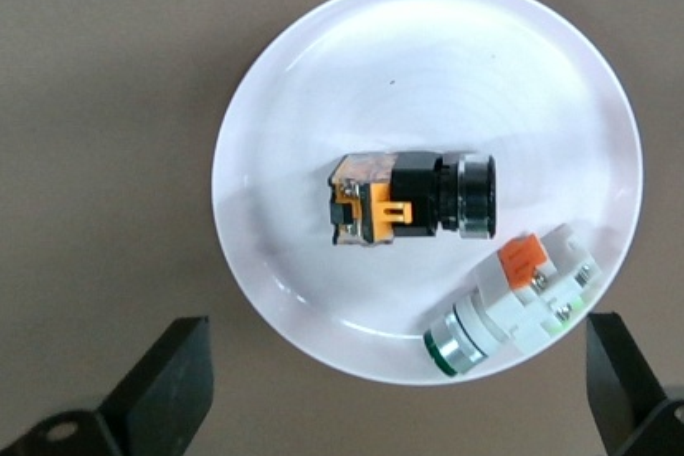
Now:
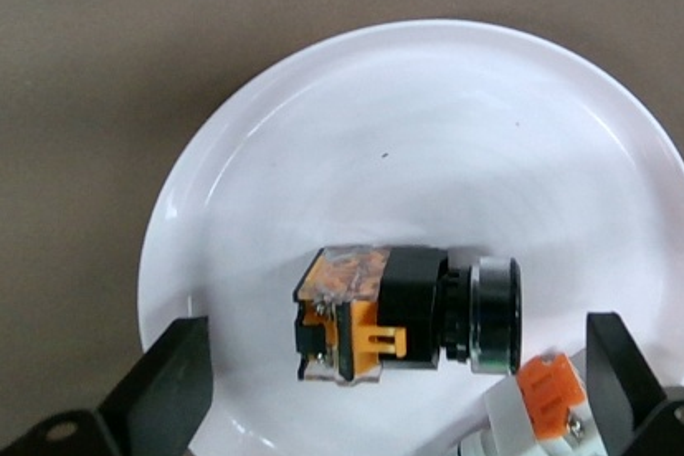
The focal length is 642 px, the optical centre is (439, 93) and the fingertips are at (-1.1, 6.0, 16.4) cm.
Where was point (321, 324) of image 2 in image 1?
[349, 202]
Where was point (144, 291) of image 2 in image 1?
[216, 187]
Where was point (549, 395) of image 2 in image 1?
[521, 261]
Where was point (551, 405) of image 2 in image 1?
[522, 267]
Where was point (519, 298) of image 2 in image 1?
[494, 182]
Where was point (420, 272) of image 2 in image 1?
[421, 164]
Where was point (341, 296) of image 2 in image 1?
[363, 180]
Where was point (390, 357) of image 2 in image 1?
[400, 225]
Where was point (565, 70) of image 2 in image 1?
[531, 15]
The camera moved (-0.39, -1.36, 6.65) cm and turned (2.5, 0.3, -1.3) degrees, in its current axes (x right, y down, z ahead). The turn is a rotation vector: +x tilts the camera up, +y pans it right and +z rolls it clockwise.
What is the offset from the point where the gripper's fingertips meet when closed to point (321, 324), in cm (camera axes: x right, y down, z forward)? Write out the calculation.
In image 1: (349, 202)
Lens distortion: small
Without the rotation = (349, 202) rotated by (-2.5, -0.3, 1.3) degrees = (342, 229)
Shift in y = 229 - 324 = -95 px
Pixels from centre = 229 - 93 = 136 px
Depth = (focal length * move down - pixels from centre * move ahead) / shift = (642 * (-1.36) - 136 * 6.65) / (-95) = (-873.12 - 904.4) / (-95) = -1777.52 / (-95) = 18.7 cm
Right of the camera = (x - centre x) * depth / focal length = (321 - 439) * 18.7 / 642 = -3.4 cm
Down from the camera = (y - centre y) * depth / focal length = (324 - 93) * 18.7 / 642 = 6.7 cm
From the fingertips = (right, down, depth) - fingertips = (-3.4, 6.7, 18.7) - (-1.1, 6.0, 16.4) = (-2.3, 0.7, 2.3) cm
Is that point where the fingertips would close? no
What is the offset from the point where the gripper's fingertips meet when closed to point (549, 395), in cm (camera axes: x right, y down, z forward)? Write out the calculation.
In image 1: (521, 261)
Lens distortion: small
Without the rotation = (521, 261) rotated by (-2.5, -0.3, 1.3) degrees = (514, 293)
Shift in y = 293 - 395 = -102 px
Pixels from centre = 293 - 93 = 200 px
Depth = (focal length * move down - pixels from centre * move ahead) / shift = (642 * (-1.36) - 200 * 6.65) / (-102) = (-873.12 - 1330) / (-102) = -2203.12 / (-102) = 21.6 cm
Right of the camera = (x - centre x) * depth / focal length = (549 - 439) * 21.6 / 642 = 3.7 cm
Down from the camera = (y - centre y) * depth / focal length = (395 - 93) * 21.6 / 642 = 10.2 cm
From the fingertips = (right, down, depth) - fingertips = (3.7, 10.2, 21.6) - (-1.1, 6.0, 16.4) = (4.8, 4.2, 5.2) cm
Is that point where the fingertips would close? no
